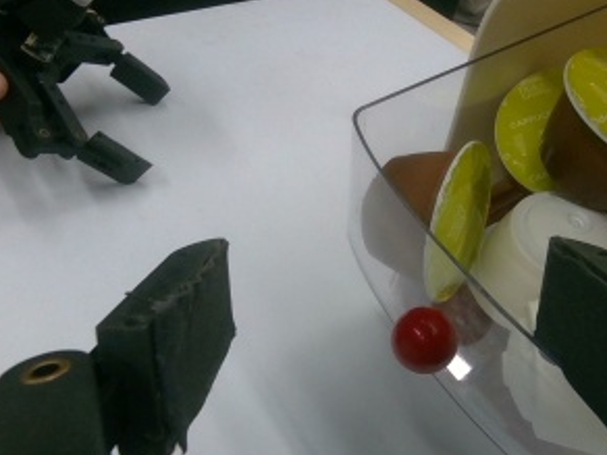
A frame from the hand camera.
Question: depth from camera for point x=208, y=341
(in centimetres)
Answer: 8.3 centimetres

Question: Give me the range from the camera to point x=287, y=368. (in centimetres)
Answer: 24.6 centimetres

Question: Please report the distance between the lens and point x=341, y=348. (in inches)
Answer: 10.0 inches

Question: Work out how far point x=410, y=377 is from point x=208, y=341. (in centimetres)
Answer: 18.9 centimetres

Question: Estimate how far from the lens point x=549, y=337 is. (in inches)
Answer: 3.4 inches

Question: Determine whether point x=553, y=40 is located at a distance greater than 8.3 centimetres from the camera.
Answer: yes

